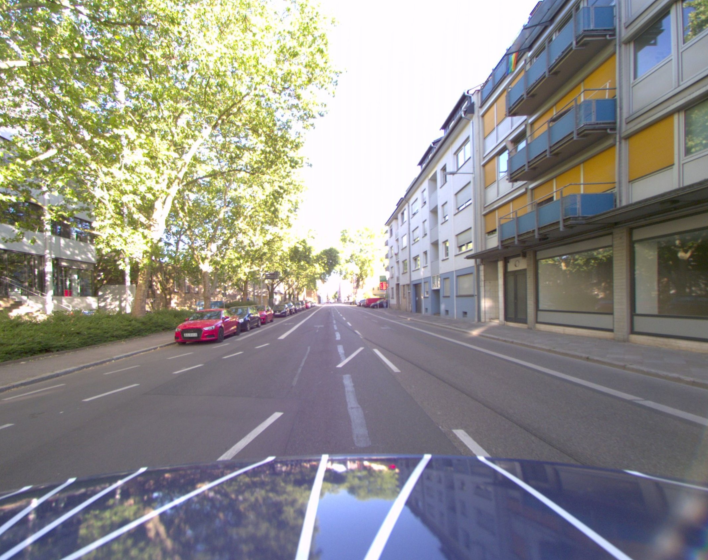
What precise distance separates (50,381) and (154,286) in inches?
1518

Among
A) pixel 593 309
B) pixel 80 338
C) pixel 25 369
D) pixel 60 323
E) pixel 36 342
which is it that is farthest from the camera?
pixel 593 309

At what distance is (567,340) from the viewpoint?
11.2 meters

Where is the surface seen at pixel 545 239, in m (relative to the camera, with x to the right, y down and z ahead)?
(6.54, -1.35, 11.35)

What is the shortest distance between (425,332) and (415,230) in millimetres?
18283

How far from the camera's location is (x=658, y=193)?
9087 millimetres

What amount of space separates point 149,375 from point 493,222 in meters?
16.9

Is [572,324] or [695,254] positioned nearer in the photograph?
[572,324]

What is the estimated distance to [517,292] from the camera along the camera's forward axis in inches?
585

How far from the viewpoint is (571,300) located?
13687 mm

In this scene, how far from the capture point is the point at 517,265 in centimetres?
1514

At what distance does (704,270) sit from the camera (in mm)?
14255

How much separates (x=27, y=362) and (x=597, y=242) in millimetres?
17882

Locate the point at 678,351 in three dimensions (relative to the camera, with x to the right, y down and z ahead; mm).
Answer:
(8083, 1835, 8335)

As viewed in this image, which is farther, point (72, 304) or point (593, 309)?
point (72, 304)

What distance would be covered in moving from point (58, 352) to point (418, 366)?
439 inches

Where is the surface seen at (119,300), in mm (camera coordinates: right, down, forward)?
(-28587, 2519, 34150)

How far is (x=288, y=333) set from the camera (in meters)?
15.4

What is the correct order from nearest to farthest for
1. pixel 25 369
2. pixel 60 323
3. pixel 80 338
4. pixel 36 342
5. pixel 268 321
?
1. pixel 25 369
2. pixel 36 342
3. pixel 80 338
4. pixel 60 323
5. pixel 268 321

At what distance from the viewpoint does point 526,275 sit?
47.0 ft

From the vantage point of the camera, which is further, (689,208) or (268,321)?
(268,321)

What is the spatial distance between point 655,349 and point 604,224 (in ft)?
11.9

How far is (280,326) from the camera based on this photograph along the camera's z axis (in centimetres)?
2032
